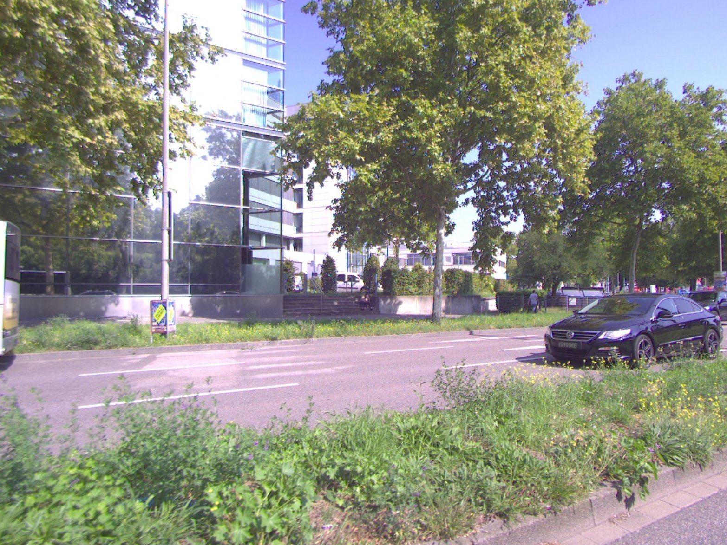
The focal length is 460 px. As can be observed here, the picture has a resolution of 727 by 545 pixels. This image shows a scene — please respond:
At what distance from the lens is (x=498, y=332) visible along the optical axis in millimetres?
15834

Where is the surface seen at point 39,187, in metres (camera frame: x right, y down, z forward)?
(-16.74, -4.22, 23.52)

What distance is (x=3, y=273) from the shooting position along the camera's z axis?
8.14 meters

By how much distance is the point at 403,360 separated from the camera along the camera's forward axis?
9.26 metres

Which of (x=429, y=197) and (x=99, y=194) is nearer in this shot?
(x=99, y=194)

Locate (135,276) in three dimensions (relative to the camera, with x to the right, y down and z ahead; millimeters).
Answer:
(-10658, 178, 21269)

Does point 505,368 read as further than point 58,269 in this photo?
No

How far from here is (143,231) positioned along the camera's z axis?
70.4 ft

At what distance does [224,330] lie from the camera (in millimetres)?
13276

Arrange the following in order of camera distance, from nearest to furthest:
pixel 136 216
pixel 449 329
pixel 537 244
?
pixel 449 329 < pixel 136 216 < pixel 537 244

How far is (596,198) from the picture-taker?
28.0 meters

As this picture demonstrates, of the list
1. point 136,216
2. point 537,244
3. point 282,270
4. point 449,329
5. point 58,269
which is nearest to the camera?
point 449,329

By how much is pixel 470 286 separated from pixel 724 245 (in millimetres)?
20733

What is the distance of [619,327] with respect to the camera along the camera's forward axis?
8749 mm

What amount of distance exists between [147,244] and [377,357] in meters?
16.1

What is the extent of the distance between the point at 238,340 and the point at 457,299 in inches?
842

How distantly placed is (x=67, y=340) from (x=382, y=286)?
786 inches

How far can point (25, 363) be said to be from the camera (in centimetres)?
894

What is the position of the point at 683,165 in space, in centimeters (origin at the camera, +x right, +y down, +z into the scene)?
(1540, -494, 2222)

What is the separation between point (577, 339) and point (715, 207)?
2067 centimetres

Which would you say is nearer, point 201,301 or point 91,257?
point 91,257

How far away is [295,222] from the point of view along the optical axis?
236 ft

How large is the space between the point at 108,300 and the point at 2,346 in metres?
13.5
